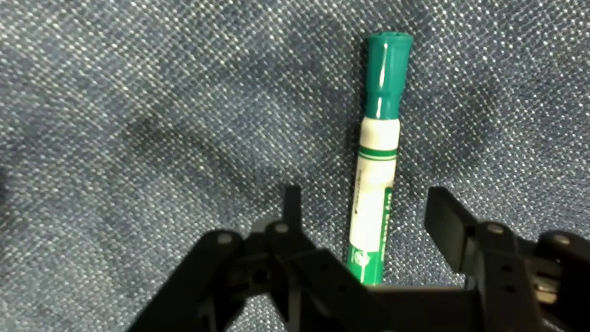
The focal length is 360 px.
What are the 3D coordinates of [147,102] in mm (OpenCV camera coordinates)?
(-62, -27, 152)

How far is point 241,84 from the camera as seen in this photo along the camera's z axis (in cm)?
15.0

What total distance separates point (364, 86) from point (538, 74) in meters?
0.07

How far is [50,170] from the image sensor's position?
0.532 ft

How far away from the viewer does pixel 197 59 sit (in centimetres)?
14.6

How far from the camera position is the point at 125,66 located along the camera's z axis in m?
0.15

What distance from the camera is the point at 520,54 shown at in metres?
0.15

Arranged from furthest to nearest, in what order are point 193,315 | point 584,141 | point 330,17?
1. point 584,141
2. point 330,17
3. point 193,315

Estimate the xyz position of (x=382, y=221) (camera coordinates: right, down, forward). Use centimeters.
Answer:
(4.1, 2.6, 16.7)

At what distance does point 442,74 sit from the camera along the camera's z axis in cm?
15.1

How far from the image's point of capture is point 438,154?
166 mm

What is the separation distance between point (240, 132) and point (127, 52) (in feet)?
0.18

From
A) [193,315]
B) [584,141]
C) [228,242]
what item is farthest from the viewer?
[584,141]

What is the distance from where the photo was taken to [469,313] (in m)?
0.09

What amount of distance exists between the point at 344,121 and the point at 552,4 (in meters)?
0.09

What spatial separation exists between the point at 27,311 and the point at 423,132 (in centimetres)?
22.4

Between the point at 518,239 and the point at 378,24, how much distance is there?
0.314 feet

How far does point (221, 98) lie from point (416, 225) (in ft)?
0.37

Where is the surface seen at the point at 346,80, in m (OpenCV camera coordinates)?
(0.021, -0.036, 0.150)

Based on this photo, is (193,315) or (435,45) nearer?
(193,315)

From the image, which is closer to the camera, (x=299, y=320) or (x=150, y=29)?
(x=299, y=320)

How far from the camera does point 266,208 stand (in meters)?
0.17

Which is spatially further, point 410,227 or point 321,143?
point 410,227
